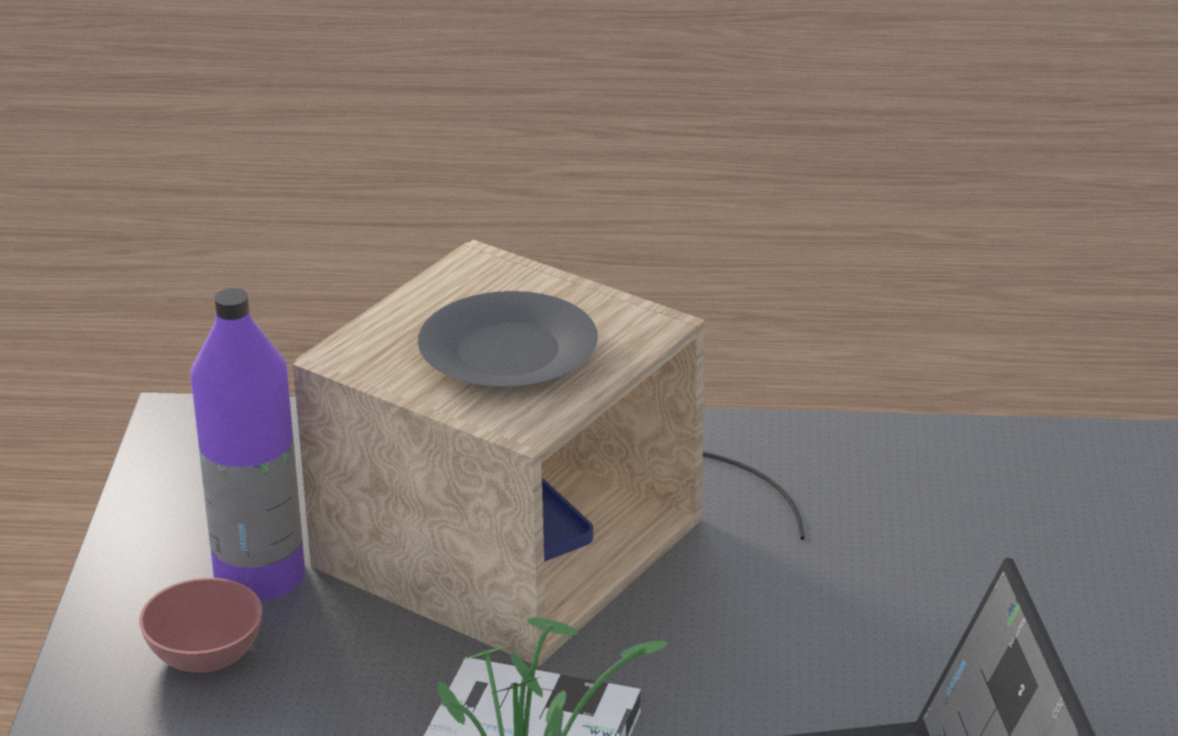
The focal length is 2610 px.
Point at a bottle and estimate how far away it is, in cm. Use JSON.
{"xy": [248, 454], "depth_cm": 238.3}
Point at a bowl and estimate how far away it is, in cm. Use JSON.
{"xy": [202, 623], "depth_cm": 243.1}
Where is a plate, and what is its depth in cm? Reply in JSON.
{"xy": [507, 339], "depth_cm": 241.8}
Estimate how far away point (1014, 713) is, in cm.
213.5
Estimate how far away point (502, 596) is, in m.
2.370
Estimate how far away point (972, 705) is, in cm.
220.7
